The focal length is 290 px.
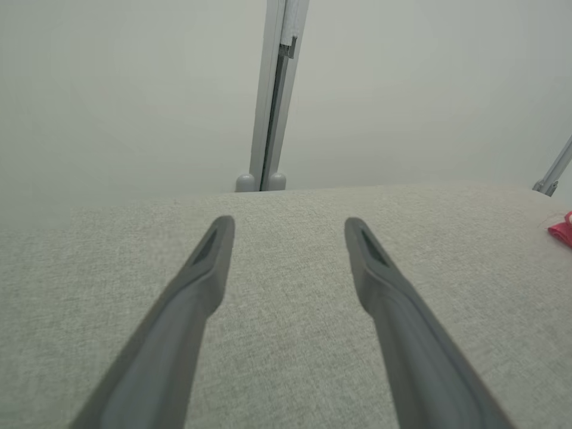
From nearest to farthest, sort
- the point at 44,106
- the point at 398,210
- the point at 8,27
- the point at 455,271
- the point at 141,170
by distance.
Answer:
the point at 455,271 → the point at 398,210 → the point at 8,27 → the point at 44,106 → the point at 141,170

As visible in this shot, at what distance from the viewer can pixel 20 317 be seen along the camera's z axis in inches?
5.94

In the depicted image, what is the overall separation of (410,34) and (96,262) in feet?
2.070

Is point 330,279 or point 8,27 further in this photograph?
point 8,27

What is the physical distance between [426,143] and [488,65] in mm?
216

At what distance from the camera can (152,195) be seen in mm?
550

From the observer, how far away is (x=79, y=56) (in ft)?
1.309

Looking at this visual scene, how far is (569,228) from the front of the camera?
31.4 centimetres

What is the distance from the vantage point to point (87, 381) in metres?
0.130

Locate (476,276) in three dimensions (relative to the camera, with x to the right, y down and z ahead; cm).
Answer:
(15.5, 5.0, 22.9)

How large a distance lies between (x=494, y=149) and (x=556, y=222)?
533 millimetres

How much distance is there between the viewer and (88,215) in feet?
0.783

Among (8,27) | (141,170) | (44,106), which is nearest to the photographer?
(8,27)

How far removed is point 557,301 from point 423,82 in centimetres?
53.2

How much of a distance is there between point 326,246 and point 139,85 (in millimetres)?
400

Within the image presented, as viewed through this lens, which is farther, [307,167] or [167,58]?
[307,167]

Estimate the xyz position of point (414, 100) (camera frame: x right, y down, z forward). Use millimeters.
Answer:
(285, -254, 624)

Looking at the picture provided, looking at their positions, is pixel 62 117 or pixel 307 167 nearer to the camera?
pixel 62 117

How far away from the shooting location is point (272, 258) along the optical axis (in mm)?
215

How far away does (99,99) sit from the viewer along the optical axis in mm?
437

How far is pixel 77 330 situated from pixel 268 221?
15.3 cm

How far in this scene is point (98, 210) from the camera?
0.246 metres

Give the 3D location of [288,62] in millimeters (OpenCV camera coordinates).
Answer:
(3, -268, 501)
